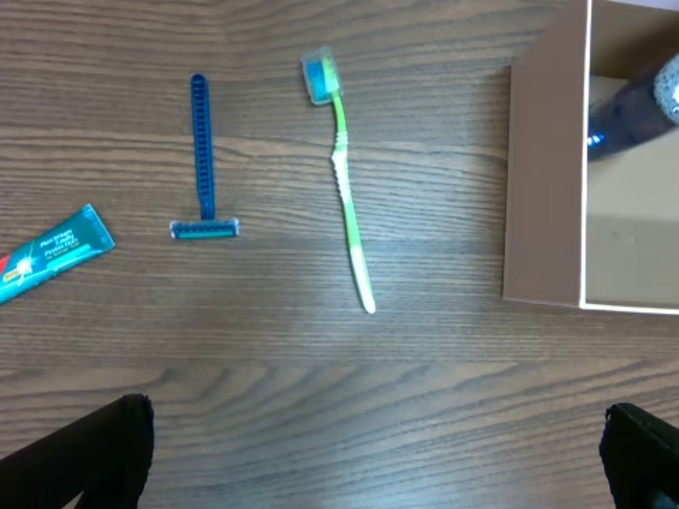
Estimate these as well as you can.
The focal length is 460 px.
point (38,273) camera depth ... 31 centimeters.
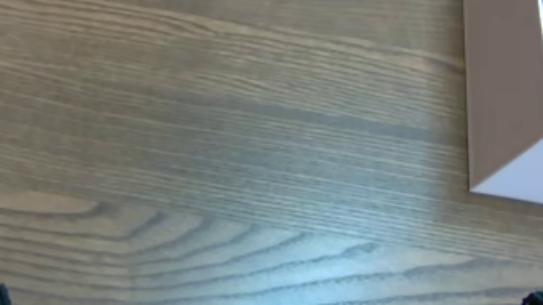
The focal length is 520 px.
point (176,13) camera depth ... 40 centimeters.
